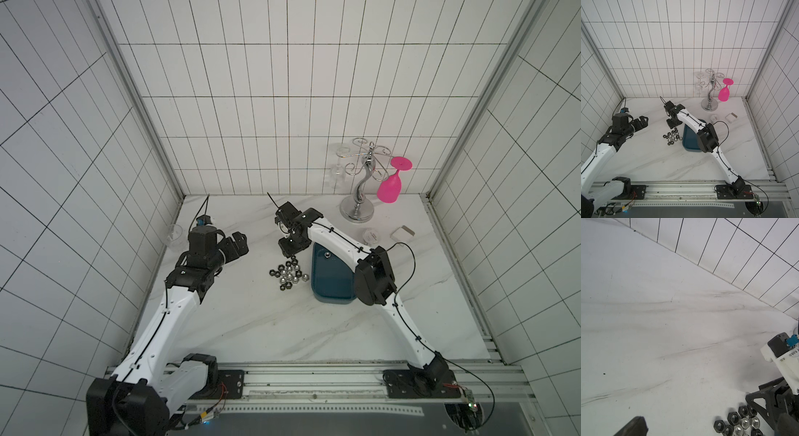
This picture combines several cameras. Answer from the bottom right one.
To face the nuts @ (738, 431) head-on, the arm should shift in its camera frame down.
To be in line with the nuts @ (738, 431), the fingertips should slide 7 cm to the right.
Projected onto the approach axis, the distance from the fingertips to the nuts @ (738, 431) comes to 13 cm.
